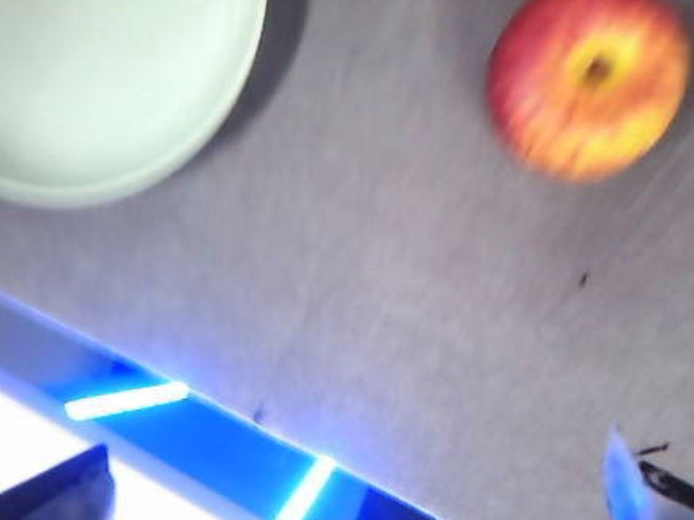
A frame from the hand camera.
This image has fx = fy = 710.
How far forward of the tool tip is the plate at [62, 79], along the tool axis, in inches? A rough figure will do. 10 inches
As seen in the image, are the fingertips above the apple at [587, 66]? no
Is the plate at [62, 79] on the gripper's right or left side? left
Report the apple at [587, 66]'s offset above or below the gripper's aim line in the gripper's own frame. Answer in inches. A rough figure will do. 3 inches up
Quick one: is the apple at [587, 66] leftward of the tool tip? no
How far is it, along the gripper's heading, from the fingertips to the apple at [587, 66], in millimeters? 151 millimeters
